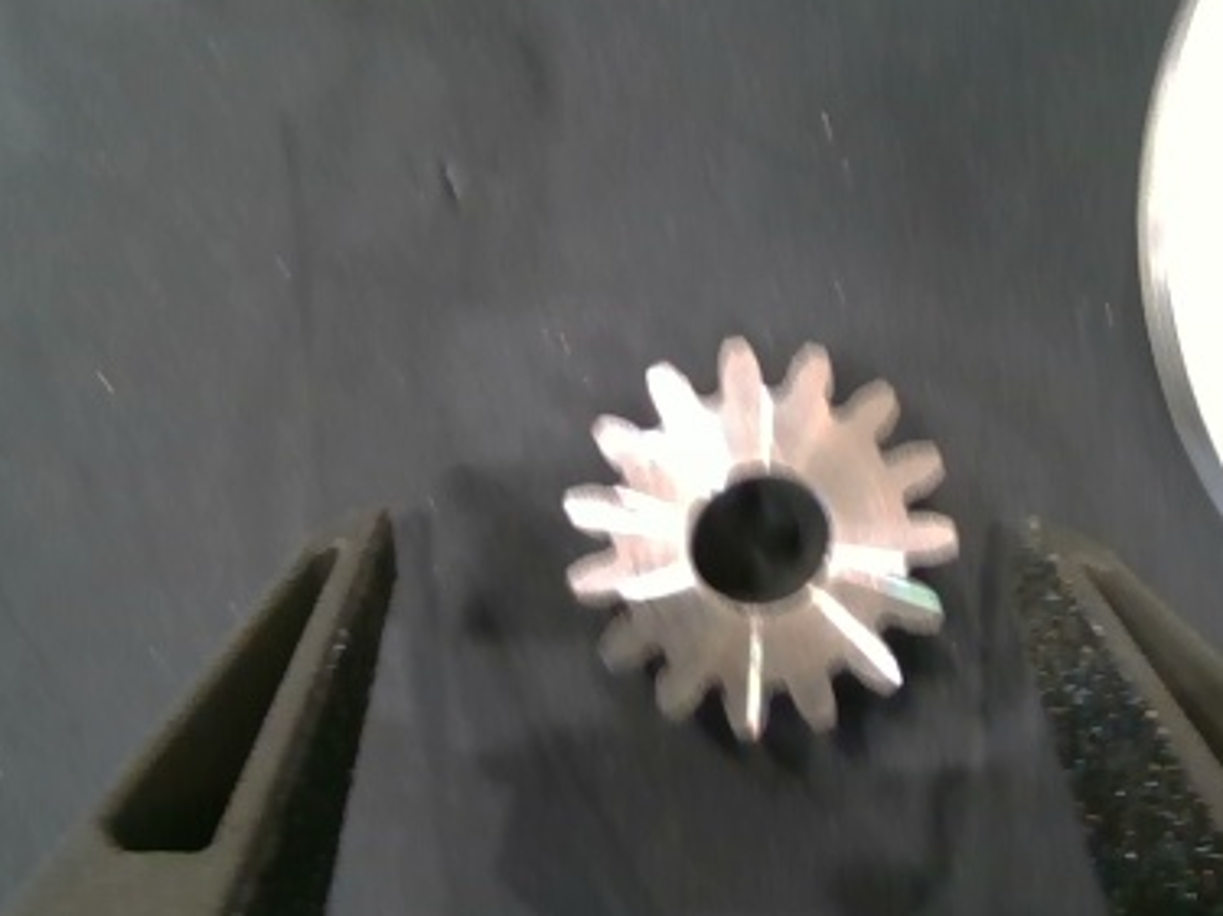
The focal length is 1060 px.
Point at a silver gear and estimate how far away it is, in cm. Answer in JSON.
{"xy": [748, 643], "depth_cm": 11.8}
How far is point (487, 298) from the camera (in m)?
0.14
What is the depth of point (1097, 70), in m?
0.13
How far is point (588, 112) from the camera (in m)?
0.13
